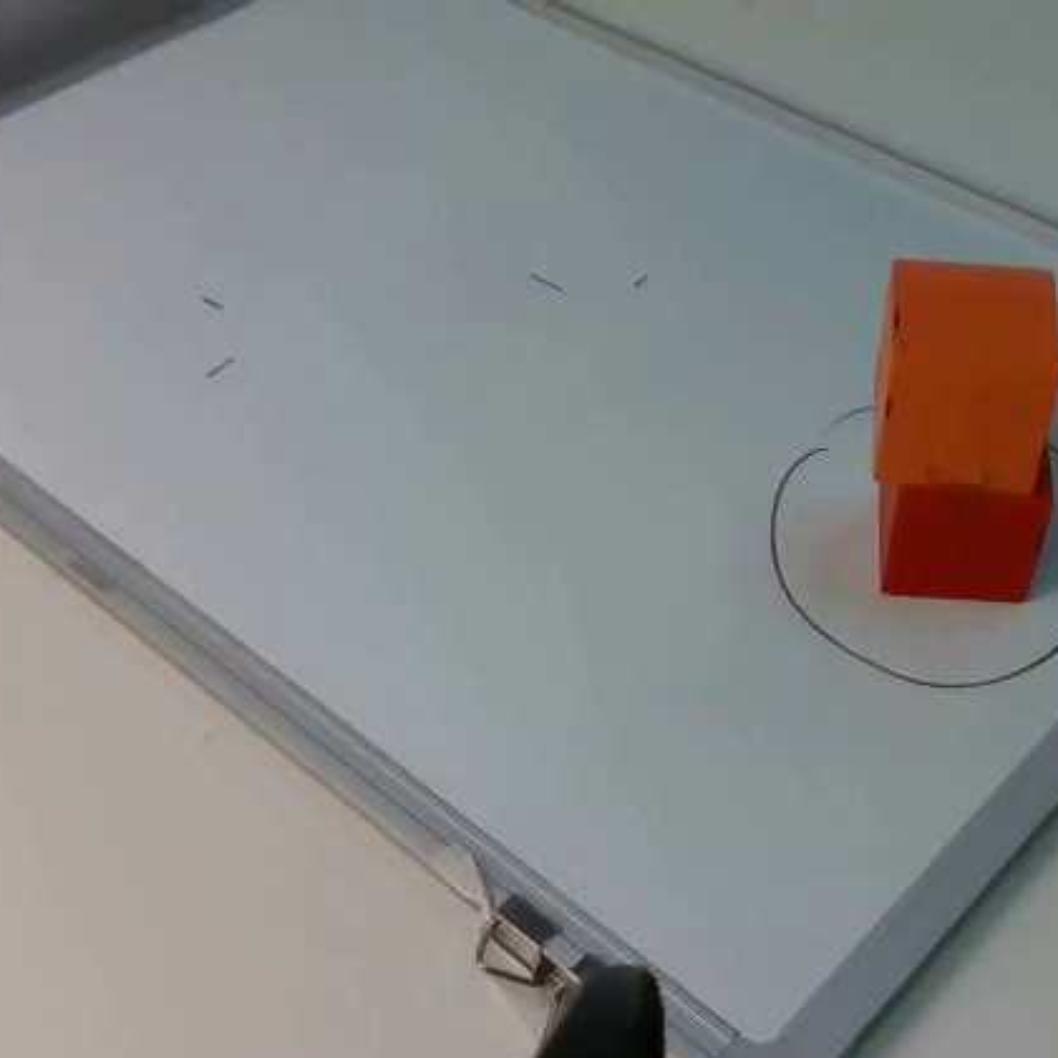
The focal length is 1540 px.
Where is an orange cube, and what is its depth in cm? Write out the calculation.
Location: (971, 346)
Opposite edges: (962, 481), (976, 265)
Span in pixels = √((976 − 962)² + (481 − 265)²) = 216 px
Actual span ≈ 6.6 cm
Depth = focal length × actual span / span in pixels = 1540 × 6.6 / 216 = 47.1 cm
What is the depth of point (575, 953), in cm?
43.5
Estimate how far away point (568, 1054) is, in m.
0.099
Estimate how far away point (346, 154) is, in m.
0.701
